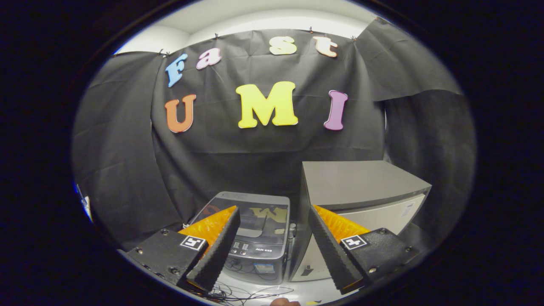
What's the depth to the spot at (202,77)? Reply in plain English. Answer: I'd say 61.4 cm.
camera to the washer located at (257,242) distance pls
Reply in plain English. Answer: The camera is 36.0 cm from the washer located at (257,242).
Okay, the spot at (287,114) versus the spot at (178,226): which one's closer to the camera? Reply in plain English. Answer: I'd say the spot at (287,114).
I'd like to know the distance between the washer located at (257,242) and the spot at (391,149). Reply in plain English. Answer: The distance is about 90.0 cm.
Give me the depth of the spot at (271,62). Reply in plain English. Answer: The spot at (271,62) sits about 58.6 cm away.
